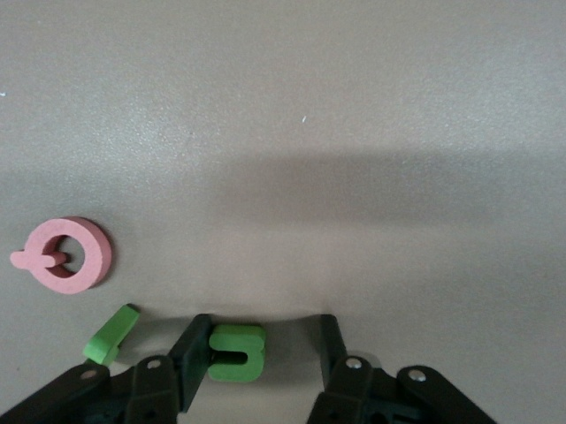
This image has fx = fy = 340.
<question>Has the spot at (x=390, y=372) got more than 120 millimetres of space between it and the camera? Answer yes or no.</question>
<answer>yes</answer>
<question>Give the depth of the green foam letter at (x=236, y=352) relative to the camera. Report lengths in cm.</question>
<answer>15.1 centimetres</answer>
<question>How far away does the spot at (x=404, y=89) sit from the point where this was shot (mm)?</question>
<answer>139 millimetres</answer>
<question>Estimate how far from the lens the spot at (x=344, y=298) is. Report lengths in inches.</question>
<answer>6.0 inches</answer>
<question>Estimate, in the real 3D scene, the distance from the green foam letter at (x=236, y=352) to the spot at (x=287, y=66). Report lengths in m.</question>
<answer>0.124 metres</answer>
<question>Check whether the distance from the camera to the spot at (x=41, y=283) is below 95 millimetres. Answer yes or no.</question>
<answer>no</answer>
